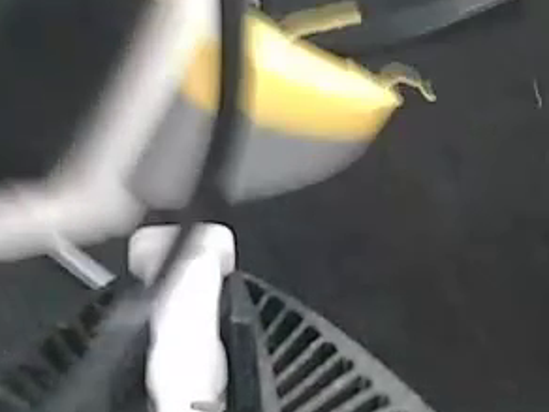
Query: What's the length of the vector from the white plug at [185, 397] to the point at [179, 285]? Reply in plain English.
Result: About 1.6 centimeters apart.
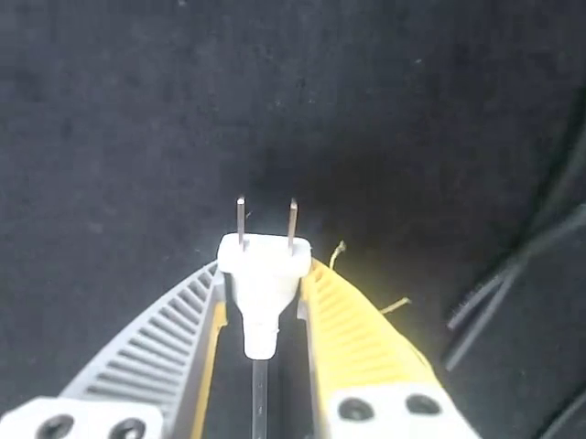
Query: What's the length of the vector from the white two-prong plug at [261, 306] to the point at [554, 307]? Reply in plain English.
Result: About 10.0 centimeters apart.
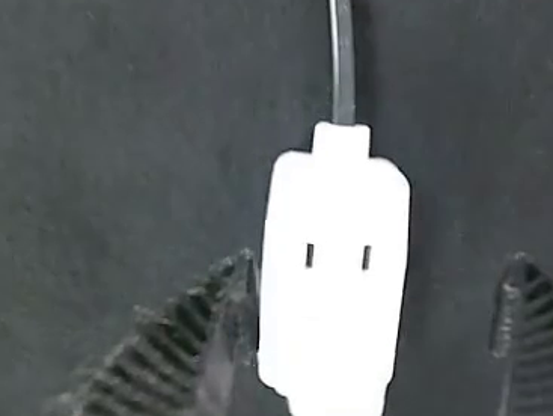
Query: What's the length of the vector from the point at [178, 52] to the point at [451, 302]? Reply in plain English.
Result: About 8.9 centimeters apart.
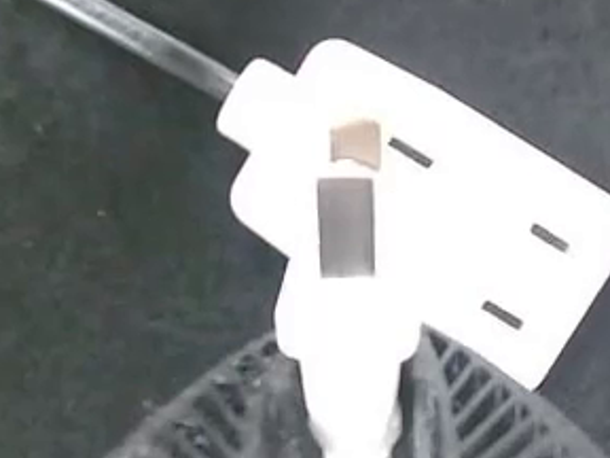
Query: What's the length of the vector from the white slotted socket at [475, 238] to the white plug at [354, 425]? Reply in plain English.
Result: About 2.8 centimeters apart.
